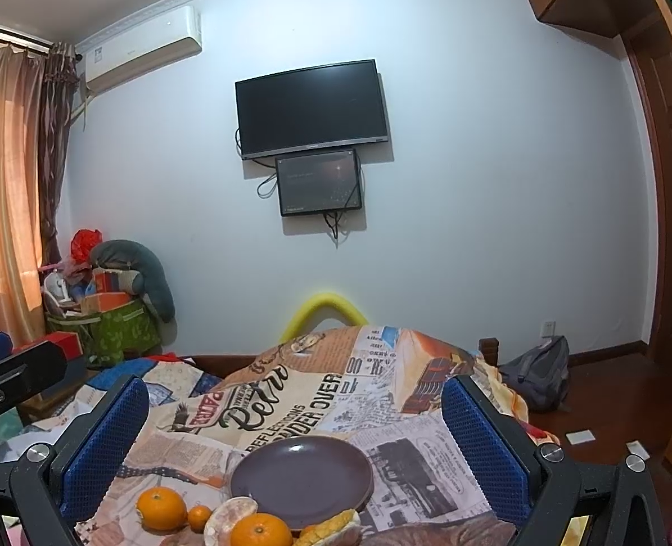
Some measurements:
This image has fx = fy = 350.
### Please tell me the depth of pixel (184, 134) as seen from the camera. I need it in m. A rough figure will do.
1.7 meters

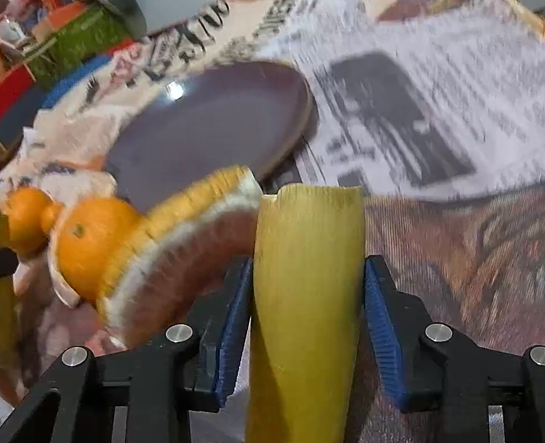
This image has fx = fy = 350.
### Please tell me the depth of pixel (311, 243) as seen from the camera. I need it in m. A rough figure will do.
0.1 meters

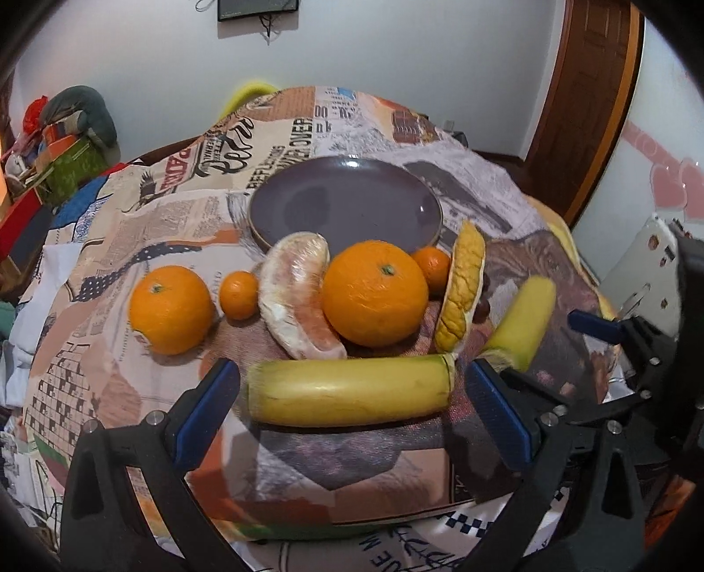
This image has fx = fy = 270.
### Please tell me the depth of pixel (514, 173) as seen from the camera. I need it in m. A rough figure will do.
1.8 meters

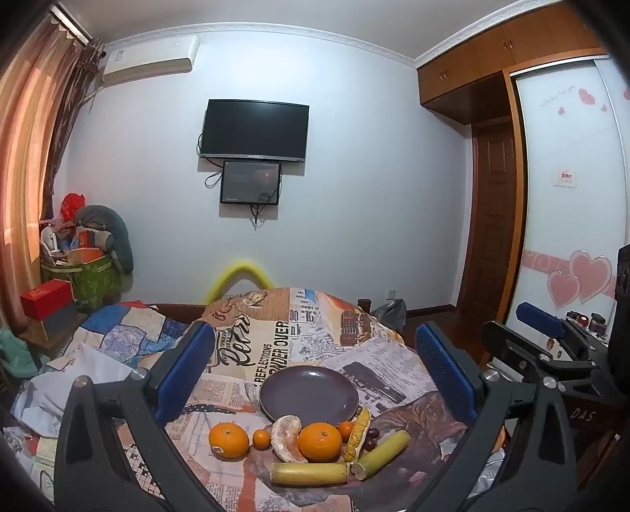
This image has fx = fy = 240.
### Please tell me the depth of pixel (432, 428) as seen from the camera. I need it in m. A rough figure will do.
0.3 meters

